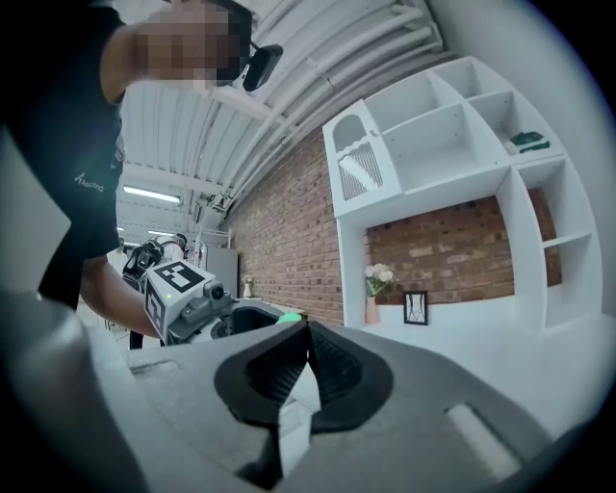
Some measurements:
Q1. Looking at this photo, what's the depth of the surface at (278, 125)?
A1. 146.9 centimeters

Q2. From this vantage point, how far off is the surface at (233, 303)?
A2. 19.8 centimeters

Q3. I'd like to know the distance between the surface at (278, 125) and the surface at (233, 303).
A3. 202.5 centimeters

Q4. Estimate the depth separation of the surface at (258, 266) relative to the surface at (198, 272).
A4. 177.5 centimeters

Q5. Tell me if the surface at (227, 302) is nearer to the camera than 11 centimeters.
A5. nope

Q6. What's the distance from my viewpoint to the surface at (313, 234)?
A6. 126.0 centimeters

